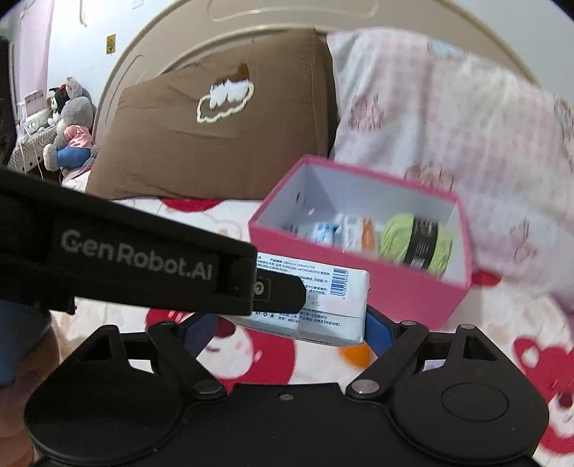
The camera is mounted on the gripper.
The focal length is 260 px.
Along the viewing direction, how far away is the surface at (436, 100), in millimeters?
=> 348mm
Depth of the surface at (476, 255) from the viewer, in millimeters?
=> 395mm
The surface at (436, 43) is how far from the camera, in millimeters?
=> 305mm
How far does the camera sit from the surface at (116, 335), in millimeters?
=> 74mm
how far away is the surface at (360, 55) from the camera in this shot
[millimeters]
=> 373mm
